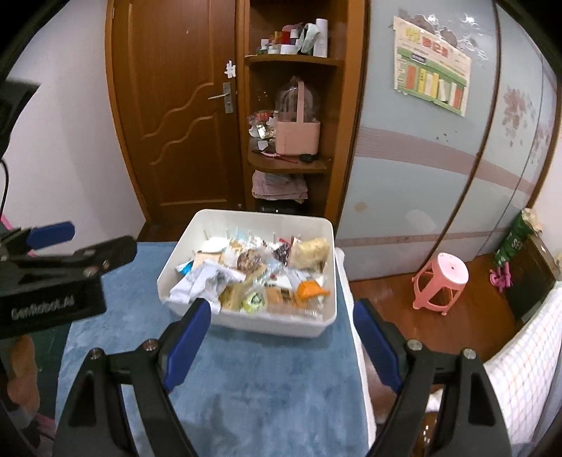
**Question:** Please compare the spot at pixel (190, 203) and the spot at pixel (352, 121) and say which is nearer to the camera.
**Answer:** The spot at pixel (352, 121)

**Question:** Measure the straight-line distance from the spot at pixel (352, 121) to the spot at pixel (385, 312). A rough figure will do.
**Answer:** 100 centimetres

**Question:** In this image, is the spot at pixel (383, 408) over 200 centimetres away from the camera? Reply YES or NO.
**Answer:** NO

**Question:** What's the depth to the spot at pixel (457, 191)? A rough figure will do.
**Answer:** 80 centimetres

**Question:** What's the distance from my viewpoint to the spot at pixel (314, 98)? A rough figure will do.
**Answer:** 66 centimetres

